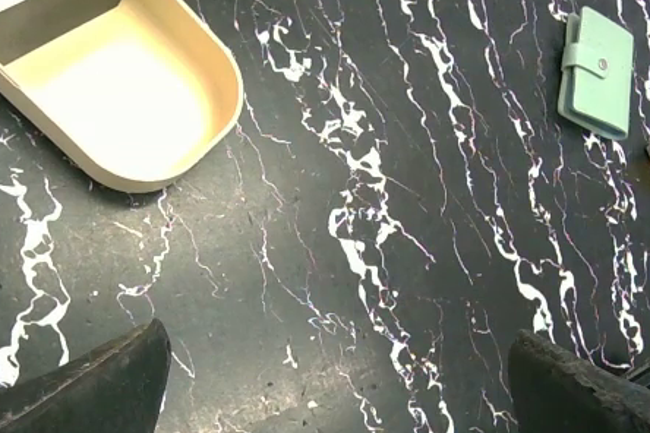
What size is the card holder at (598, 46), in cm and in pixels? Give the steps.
Physical size ≈ 10.9 cm
Edge pixels: (592, 130), (601, 15)
Size in the image = √((601 − 592)² + (130 − 15)²) = 115 px
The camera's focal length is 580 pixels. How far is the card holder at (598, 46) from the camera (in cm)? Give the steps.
Depth = focal length × physical size ÷ size in the image = 580 × 10.9 ÷ 115 = 55.0 cm
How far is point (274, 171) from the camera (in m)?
0.380
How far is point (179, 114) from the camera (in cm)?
34.8
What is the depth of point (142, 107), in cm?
33.9
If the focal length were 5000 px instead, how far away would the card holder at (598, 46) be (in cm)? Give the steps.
Depth = focal length × physical size ÷ size in the image = 5000 × 10.9 ÷ 115 = 473.9 cm
